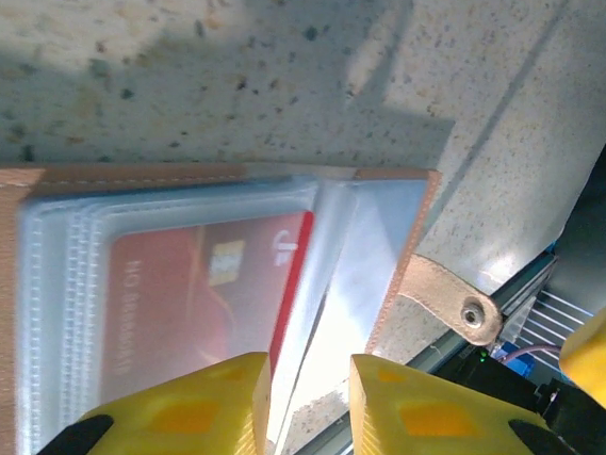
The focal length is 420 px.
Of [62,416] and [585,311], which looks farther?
[585,311]

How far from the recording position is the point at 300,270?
0.401 ft

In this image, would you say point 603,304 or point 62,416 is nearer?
point 62,416

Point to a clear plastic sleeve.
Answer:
[320, 243]

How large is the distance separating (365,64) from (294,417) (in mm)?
150

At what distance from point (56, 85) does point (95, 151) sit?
13 mm

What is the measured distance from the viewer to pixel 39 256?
0.222ft

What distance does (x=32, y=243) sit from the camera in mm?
66

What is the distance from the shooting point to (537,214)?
1.264 ft

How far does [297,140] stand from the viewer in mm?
112

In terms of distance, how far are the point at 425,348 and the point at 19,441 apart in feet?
0.882

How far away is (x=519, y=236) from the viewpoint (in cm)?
36.9

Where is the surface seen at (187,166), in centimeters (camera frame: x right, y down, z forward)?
(-2.4, -1.3, 8.8)

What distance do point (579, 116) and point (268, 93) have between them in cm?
34.7

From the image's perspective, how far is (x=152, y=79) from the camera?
0.252ft

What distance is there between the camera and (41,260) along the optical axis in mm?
68

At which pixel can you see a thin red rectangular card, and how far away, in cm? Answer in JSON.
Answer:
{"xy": [176, 298], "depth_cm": 9.0}

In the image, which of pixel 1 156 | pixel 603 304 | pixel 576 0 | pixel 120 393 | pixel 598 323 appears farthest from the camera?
pixel 603 304

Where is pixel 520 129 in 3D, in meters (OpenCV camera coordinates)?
(0.129, -0.058, 0.243)
